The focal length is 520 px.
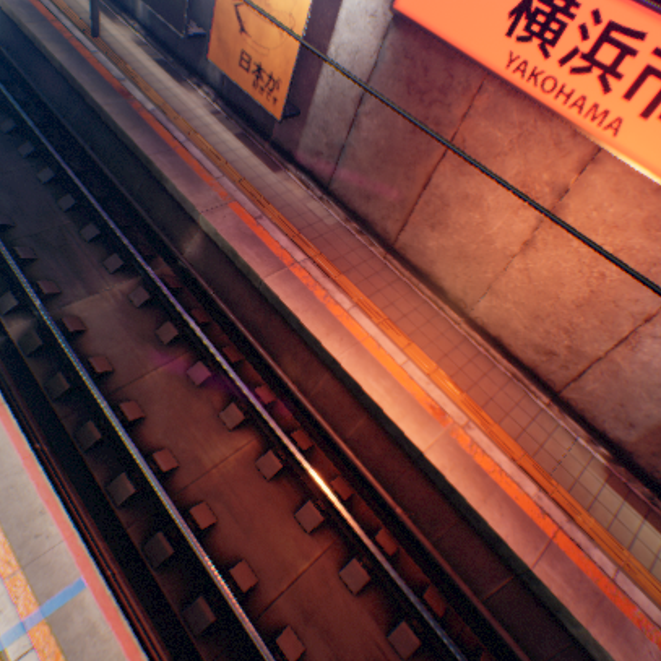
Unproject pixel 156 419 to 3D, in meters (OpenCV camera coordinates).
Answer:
(-2.89, 1.42, 8.64)

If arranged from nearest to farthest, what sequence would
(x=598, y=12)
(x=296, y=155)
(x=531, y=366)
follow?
(x=598, y=12) → (x=531, y=366) → (x=296, y=155)

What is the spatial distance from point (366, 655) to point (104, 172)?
1067 cm

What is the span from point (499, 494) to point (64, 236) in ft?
30.4

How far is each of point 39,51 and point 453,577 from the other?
590 inches

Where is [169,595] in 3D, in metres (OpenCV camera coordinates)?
(-2.19, 3.49, 7.36)

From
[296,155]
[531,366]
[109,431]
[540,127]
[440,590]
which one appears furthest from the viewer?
[296,155]

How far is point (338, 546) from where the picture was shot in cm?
846

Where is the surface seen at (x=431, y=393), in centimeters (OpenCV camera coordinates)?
(166, 100, 911)

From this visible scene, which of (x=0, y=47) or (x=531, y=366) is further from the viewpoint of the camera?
(x=0, y=47)

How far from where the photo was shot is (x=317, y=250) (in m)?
10.3

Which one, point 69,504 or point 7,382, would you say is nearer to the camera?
point 69,504

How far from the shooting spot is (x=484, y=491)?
8.37m

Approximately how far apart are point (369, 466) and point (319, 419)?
1128 mm

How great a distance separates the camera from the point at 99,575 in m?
6.14

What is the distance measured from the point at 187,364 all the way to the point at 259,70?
20.1 ft

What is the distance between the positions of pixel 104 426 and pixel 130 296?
2.74 m

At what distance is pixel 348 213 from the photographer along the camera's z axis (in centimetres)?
1109

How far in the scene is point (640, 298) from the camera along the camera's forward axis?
785cm

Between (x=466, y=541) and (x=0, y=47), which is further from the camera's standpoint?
(x=0, y=47)

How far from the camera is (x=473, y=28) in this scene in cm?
741

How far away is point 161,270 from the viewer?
1043 centimetres

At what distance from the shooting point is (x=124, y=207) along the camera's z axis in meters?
11.4
